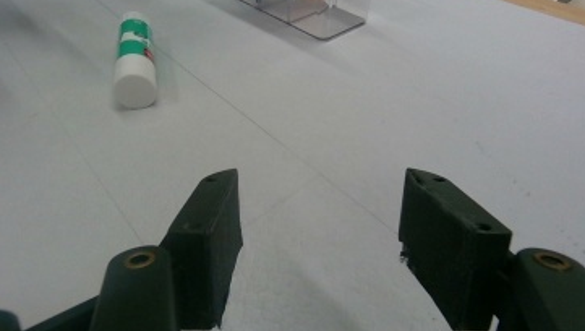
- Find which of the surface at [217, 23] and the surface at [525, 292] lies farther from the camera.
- the surface at [217, 23]
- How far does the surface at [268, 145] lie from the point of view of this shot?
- 0.209 m
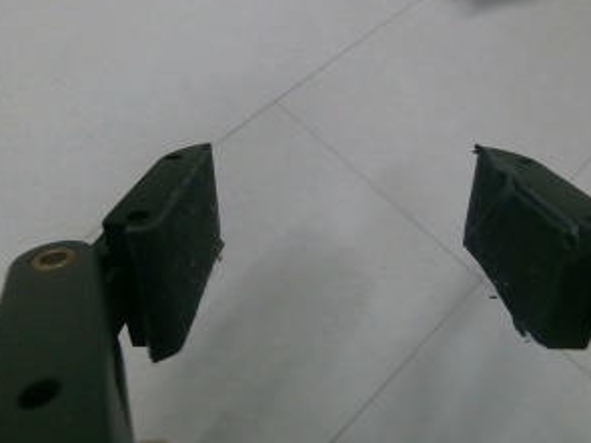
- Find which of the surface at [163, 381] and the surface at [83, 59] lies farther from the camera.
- the surface at [83, 59]
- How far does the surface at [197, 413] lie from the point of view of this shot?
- 0.115 m
